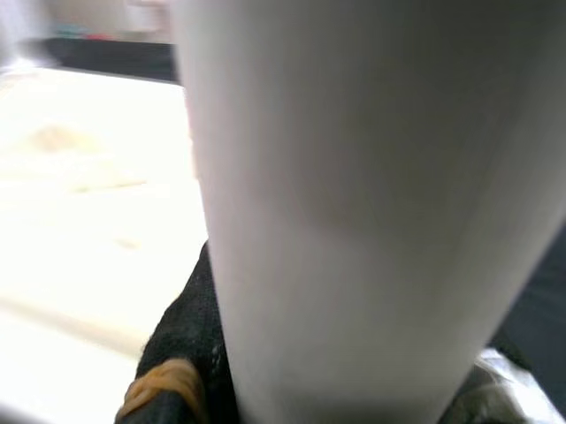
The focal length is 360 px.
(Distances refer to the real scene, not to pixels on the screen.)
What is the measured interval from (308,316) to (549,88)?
0.049 meters

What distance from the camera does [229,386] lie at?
0.214 ft

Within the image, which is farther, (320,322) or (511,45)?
(320,322)

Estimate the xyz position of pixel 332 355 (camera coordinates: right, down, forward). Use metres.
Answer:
(0.010, 0.029, 0.069)

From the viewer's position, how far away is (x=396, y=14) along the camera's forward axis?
0.047 meters

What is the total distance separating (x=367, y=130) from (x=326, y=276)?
0.023m

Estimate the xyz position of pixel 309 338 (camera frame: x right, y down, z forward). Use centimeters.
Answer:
(0.5, 2.5, 6.8)

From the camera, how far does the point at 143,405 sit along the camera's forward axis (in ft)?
0.197

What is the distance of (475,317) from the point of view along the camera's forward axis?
0.061m

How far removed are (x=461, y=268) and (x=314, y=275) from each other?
0.022m

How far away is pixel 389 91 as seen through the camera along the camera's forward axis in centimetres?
4.5

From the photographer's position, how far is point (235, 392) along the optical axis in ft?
0.217

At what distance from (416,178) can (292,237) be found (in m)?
0.020

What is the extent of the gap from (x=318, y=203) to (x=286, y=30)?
2.4 centimetres

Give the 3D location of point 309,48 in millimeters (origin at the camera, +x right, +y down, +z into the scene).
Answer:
(3, -21, 46)

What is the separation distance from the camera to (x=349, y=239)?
0.172ft

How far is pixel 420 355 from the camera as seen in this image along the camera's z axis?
66 mm

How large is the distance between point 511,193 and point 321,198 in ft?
0.089

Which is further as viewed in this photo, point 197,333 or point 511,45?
point 197,333

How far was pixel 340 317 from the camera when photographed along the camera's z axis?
0.202 ft
